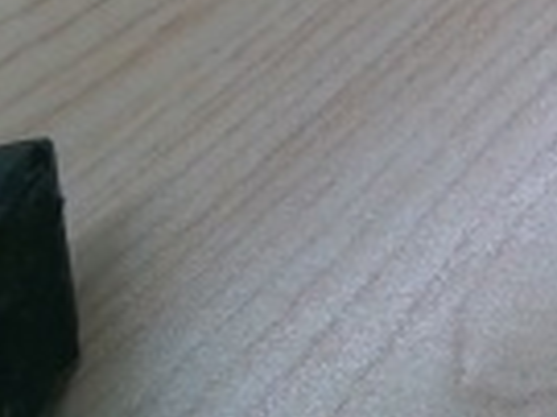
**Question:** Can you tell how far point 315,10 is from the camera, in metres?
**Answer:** I'd say 0.113 m.

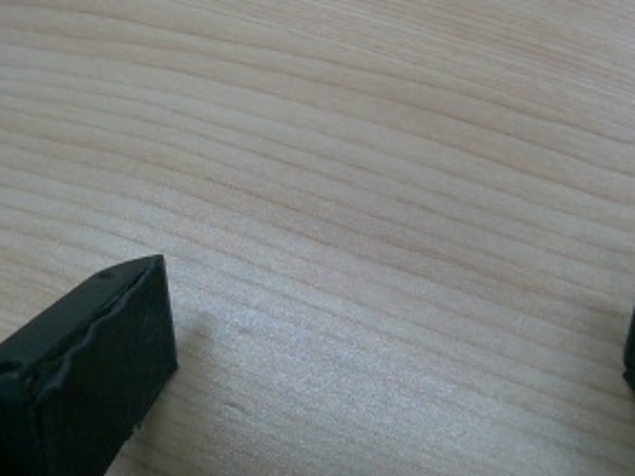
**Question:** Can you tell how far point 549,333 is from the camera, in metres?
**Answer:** I'd say 0.094 m.

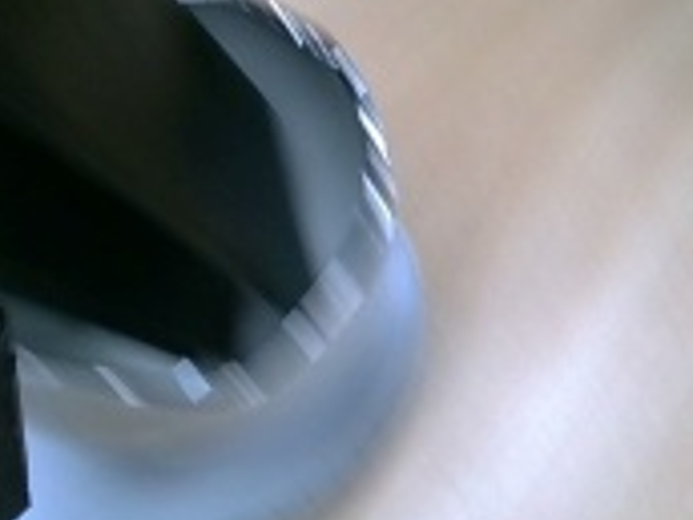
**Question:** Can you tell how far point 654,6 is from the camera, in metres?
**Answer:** I'd say 0.375 m.

